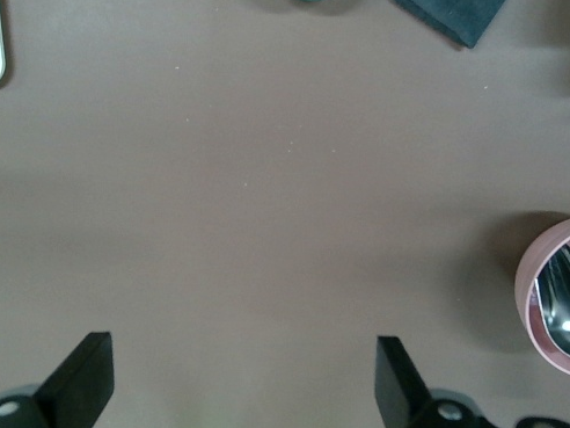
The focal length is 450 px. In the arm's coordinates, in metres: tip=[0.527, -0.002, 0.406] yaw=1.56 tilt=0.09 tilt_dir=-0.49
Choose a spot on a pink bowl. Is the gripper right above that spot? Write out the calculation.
Pink bowl: at (546, 245)
Going straight down, the gripper lands at: (278, 168)
Gap right in the picture ≈ 0.297 m
Gap up in the picture ≈ -0.077 m
Picture right, in the arm's axes = (cos(yaw), sin(yaw)) = (cos(1.56), sin(1.56)) = (0.011, 1.000)
Picture up, in the arm's axes = (-sin(yaw), cos(yaw)) = (-1.000, 0.011)
Move = gap right × picture right + gap up × picture up = 0.297 × (0.011, 1.000) + (-0.077) × (-1.000, 0.011) = (0.080, 0.296) m
Goal = tip + move = (0.527, -0.002) + (0.080, 0.296) = (0.607, 0.294) m
Length of the move = √(0.080² + 0.296²) = 0.307 m
Lined up (within 0.02 m)? 0.307 ≥ 0.02, so no
